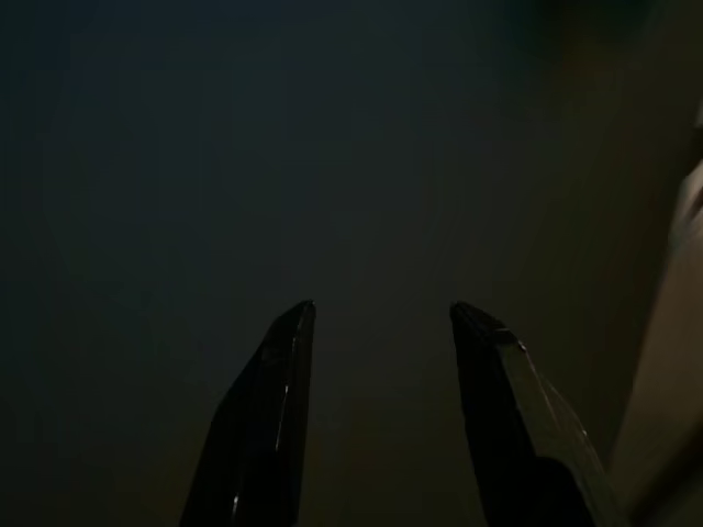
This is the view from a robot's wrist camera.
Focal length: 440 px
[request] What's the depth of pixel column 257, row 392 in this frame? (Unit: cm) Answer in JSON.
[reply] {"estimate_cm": 7.7}
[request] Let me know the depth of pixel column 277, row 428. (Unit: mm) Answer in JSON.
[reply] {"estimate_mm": 70}
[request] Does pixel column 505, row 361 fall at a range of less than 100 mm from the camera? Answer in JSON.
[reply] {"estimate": true}
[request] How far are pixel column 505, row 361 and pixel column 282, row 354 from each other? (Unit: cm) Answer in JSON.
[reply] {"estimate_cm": 4.1}
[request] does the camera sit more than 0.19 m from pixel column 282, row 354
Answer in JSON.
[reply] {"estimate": false}
